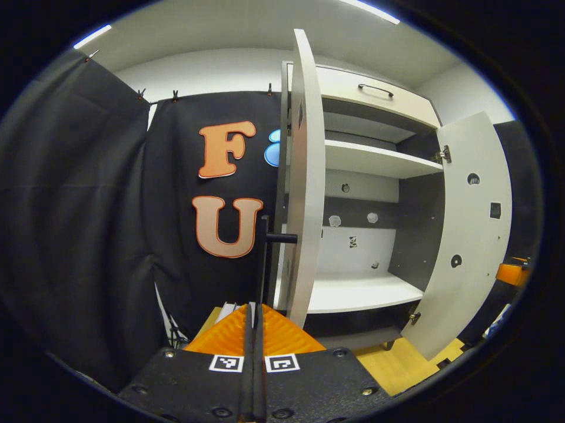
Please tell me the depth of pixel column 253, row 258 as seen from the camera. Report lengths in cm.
It's roughly 72.9cm from the lens.
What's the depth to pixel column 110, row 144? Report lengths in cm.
It's about 53.0cm away.
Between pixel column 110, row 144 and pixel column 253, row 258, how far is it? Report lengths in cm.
Best guess: 89.2cm.
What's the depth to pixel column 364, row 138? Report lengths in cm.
Maybe 61.2cm.
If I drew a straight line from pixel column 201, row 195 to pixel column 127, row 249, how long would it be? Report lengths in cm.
~45.6cm
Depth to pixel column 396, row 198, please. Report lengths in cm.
It's roughly 66.5cm from the lens.
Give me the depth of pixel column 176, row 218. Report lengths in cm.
Its depth is about 68.6cm.
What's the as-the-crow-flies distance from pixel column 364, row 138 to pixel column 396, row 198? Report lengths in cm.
It comes to 29.5cm.
